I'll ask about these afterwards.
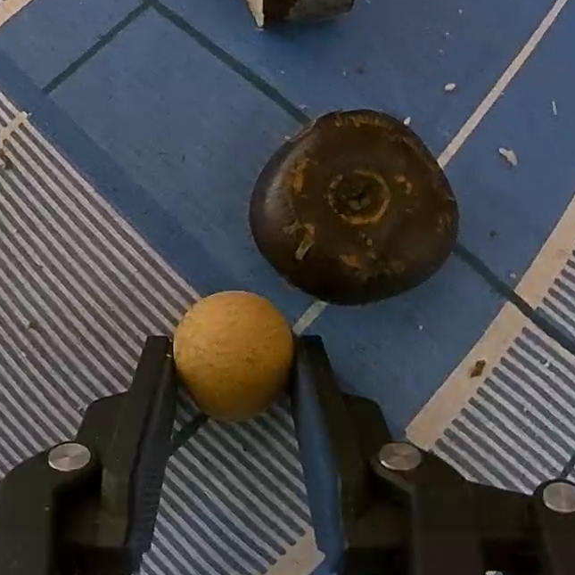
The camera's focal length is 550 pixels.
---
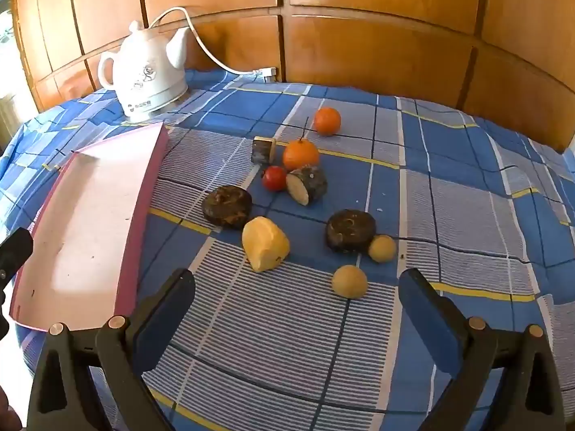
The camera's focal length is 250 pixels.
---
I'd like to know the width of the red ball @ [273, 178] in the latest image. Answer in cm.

2.5 centimetres.

